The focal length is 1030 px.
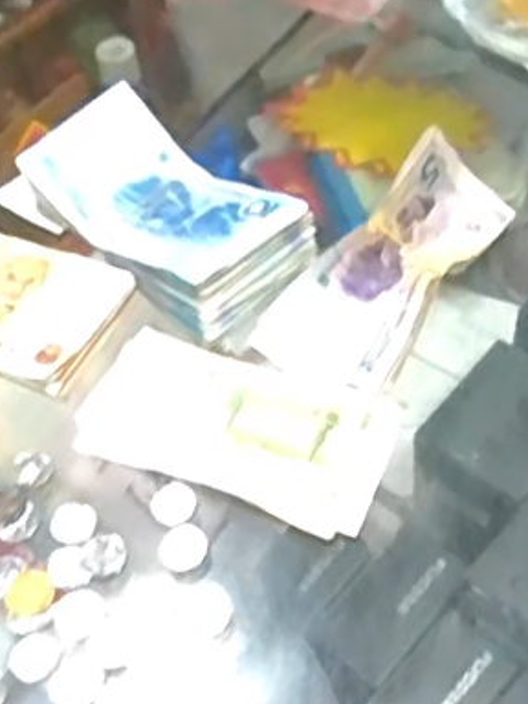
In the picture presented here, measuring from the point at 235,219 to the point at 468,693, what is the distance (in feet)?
0.806

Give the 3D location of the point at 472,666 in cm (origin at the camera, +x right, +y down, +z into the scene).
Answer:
(9.7, 14.7, 46.8)

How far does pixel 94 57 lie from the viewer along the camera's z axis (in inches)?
70.98

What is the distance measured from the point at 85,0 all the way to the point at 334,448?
1461 millimetres

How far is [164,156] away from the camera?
0.535m

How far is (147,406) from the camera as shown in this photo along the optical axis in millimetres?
452

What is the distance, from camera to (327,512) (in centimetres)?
40.7

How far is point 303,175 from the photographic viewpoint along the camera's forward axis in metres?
0.770

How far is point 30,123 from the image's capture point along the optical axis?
66.19 inches

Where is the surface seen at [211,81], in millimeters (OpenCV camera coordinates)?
(-84, -439, 1711)

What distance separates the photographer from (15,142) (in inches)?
67.15

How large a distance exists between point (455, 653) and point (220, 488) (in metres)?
0.147

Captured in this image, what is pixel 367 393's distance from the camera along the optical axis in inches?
17.36

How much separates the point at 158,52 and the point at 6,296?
131.5 cm

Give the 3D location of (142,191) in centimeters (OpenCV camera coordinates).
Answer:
(-6.1, -8.0, 52.6)

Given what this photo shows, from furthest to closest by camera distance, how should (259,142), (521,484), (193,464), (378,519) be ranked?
1. (259,142)
2. (378,519)
3. (521,484)
4. (193,464)

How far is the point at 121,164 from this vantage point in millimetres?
534

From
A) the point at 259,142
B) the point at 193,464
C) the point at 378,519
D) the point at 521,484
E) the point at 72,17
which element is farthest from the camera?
the point at 72,17

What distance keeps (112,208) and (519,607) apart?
0.899 ft

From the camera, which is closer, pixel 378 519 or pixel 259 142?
pixel 378 519

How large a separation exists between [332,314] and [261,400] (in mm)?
55

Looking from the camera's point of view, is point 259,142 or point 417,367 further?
point 259,142

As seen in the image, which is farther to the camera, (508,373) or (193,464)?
(508,373)
